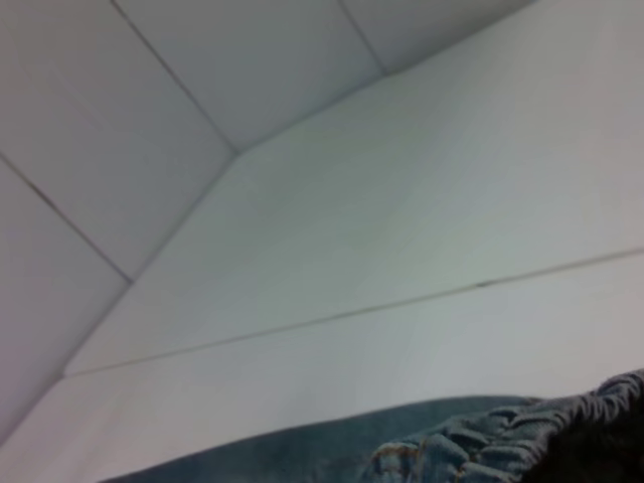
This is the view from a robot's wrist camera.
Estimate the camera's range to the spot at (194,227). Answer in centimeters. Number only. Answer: 104.2
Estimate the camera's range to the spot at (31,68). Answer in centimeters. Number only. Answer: 94.7
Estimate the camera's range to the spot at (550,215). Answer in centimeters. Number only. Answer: 45.2
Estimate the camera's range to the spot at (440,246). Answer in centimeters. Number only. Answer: 51.5
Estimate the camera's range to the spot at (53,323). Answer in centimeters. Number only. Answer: 89.8
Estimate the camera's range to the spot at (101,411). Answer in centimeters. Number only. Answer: 69.4
